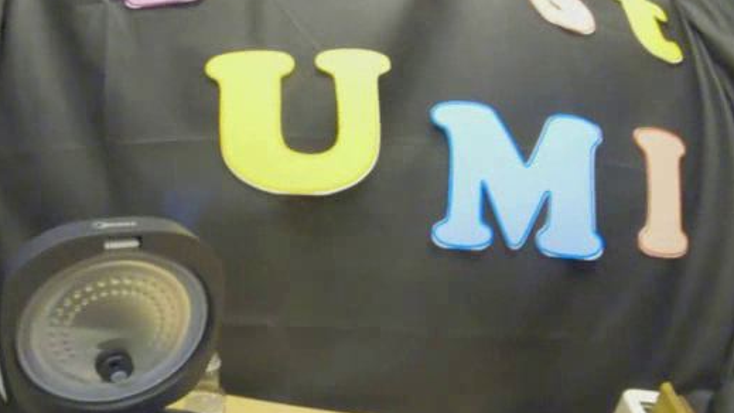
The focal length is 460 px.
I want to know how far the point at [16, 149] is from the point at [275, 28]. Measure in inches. Estimated: 25.2 in.
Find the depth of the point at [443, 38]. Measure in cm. Roughly 88.3 cm.
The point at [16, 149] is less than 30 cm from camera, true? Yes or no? no
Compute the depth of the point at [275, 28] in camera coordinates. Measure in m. That's 0.853 m.
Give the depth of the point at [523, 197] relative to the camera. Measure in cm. I'd estimate 88.5 cm.
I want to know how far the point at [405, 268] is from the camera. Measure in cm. I'd say 86.1 cm.
